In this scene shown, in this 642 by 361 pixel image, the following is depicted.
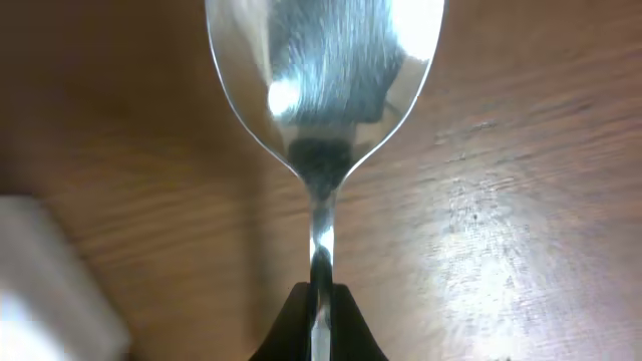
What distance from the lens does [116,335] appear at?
145 mm

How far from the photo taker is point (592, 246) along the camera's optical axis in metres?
0.135

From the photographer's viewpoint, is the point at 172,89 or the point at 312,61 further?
the point at 172,89

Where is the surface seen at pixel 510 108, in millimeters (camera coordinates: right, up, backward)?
(66, 24, -112)

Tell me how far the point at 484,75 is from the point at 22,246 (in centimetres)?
17.1

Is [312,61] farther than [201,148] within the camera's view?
No

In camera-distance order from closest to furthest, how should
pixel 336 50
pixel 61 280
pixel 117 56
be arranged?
pixel 336 50, pixel 117 56, pixel 61 280

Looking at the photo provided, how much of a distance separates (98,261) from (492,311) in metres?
0.173

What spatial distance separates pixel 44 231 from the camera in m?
0.124

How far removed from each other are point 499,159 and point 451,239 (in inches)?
1.43

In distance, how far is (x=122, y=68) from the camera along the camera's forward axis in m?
0.104

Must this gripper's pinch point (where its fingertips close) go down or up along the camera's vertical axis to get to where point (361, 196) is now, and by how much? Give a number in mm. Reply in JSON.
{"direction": "up", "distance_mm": 28}

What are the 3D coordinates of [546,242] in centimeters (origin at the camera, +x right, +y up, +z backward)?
(9.5, -2.6, -13.4)

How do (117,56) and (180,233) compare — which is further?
(180,233)

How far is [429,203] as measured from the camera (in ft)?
0.412

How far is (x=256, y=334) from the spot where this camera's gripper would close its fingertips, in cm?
7.3

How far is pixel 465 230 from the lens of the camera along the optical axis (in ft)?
0.429

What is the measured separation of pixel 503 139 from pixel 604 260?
7.8 cm

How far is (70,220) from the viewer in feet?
0.411

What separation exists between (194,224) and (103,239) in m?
0.038

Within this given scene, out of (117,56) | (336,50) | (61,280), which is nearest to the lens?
(336,50)

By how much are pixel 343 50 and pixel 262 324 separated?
129 mm

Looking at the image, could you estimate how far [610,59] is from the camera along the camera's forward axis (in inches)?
4.18

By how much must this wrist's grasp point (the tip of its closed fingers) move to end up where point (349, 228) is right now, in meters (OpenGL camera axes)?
(0.013, 0.016, -0.034)

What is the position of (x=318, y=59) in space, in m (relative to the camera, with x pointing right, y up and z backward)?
(0.000, 0.023, -0.062)

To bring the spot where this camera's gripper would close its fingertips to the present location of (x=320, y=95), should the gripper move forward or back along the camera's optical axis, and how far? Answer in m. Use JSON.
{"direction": "back", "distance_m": 0.030}

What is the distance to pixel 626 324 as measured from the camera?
15.3cm
